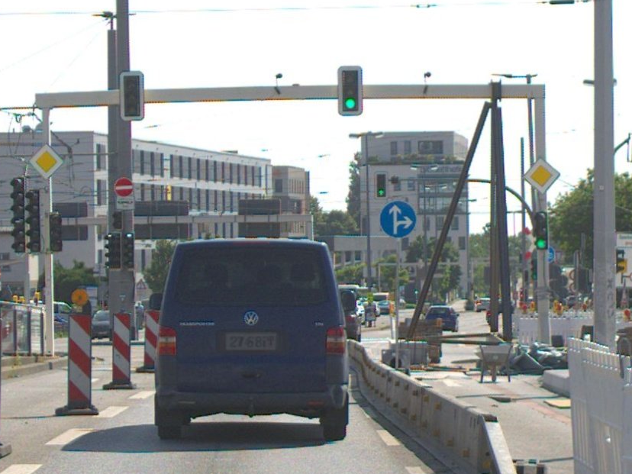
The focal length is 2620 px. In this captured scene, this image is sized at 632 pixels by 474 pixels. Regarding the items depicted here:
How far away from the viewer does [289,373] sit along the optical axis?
79.3 ft

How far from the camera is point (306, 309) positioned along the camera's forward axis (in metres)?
24.3

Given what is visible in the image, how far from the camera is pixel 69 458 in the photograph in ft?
72.8

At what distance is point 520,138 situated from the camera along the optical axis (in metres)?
55.8

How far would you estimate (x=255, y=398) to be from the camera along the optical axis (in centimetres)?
2413

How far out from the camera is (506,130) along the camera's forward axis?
56.5m

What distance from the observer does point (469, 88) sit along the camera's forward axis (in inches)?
2219

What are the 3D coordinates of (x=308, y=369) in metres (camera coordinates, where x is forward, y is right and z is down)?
(24.22, -0.07, 1.23)

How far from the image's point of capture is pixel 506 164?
56320mm

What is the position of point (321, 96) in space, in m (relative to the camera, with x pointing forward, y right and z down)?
(56.46, 0.12, -3.01)

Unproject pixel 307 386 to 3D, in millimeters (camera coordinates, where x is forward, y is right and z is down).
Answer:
(24229, -83, 1374)

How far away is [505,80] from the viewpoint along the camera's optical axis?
183ft

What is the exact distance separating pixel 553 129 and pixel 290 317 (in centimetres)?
3236
